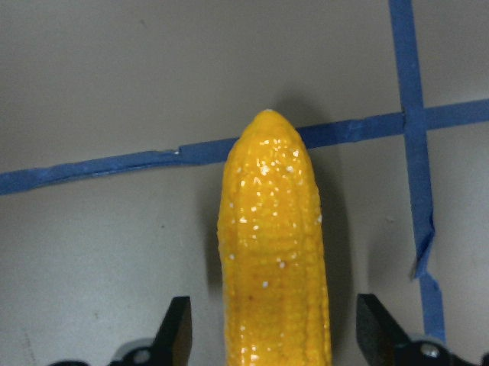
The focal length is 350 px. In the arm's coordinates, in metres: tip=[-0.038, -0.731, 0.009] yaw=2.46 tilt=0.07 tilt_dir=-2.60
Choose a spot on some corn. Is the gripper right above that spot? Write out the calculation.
Corn: pixel (269, 224)
Spot straight below the gripper: (272, 311)
Offset right in the picture ~ -0.003 m
Offset up in the picture ~ 0.043 m
Picture right, in the arm's axes = (cos(yaw), sin(yaw)) = (cos(2.46), sin(2.46)) = (-0.777, 0.630)
Picture up, in the arm's axes = (-sin(yaw), cos(yaw)) = (-0.630, -0.777)
Move = offset right * picture right + offset up * picture up = -0.003 * (-0.777, 0.630) + 0.043 * (-0.630, -0.777) = (-0.025, -0.035) m
Goal = tip + move = (-0.038, -0.731) + (-0.025, -0.035) = (-0.063, -0.766) m
Length of the move = sqrt((-0.025)**2 + (-0.035)**2) = 0.043 m
Lined up (within 0.02 m)? 0.043 >= 0.02, so no
